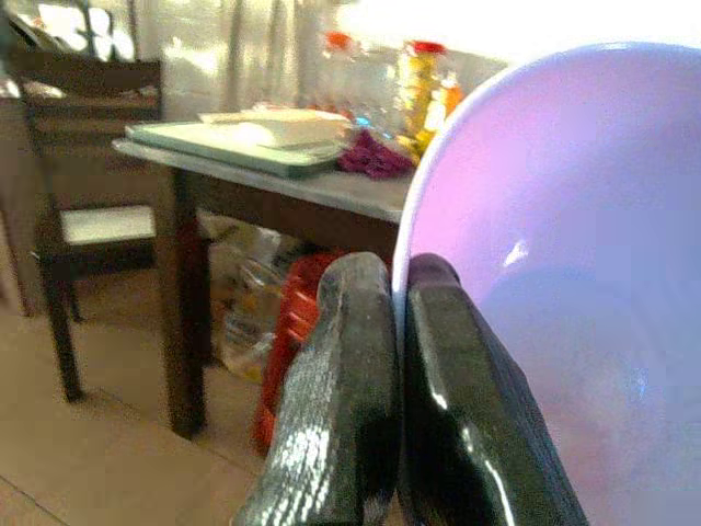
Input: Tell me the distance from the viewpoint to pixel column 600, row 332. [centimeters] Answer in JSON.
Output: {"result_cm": 13.8}
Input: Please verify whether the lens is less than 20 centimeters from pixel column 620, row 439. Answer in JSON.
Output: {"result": true}
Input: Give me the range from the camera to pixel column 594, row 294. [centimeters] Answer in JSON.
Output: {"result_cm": 13.9}
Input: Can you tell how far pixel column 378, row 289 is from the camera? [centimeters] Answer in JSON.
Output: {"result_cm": 7.7}
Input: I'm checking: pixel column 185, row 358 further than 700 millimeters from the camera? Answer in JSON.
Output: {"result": true}
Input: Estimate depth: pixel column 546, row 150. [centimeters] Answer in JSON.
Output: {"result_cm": 12.0}
